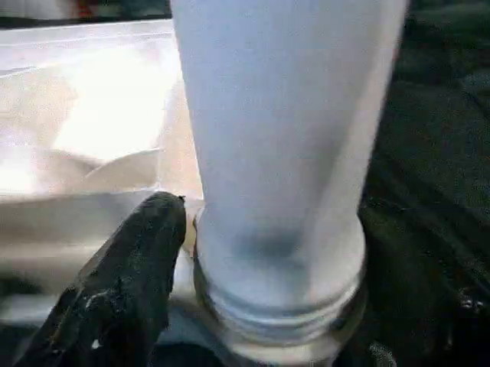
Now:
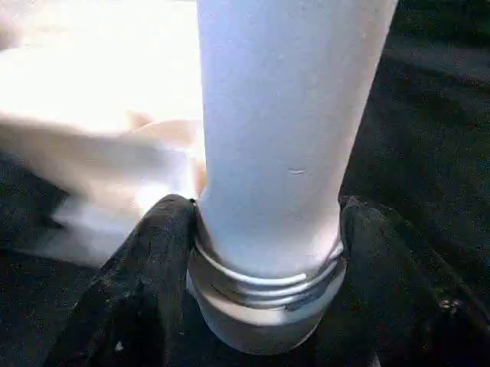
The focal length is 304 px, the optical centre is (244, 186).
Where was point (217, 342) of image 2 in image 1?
out of view
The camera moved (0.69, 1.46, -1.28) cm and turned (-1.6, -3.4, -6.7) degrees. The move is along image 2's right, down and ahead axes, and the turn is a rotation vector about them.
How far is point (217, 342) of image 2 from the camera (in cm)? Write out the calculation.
In image 1: out of view, so can't triangulate
Depth ≈ 13.1 cm
